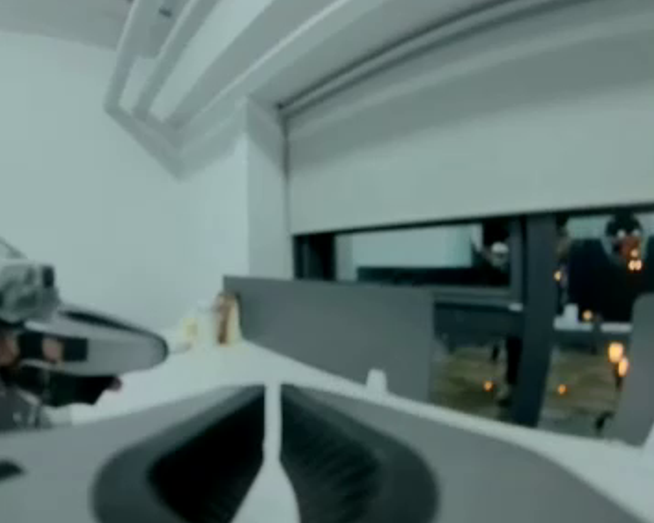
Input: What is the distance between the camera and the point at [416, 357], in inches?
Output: The depth is 21.5 inches.
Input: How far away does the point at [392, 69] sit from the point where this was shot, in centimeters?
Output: Its depth is about 84.9 centimeters.
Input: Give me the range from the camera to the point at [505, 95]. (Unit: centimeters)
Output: I'd say 64.0 centimeters.
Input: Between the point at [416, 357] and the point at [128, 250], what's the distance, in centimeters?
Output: Around 158.1 centimeters.
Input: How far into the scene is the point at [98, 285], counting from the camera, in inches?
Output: The camera is 48.4 inches from the point at [98, 285].
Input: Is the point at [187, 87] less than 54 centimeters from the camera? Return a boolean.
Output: false
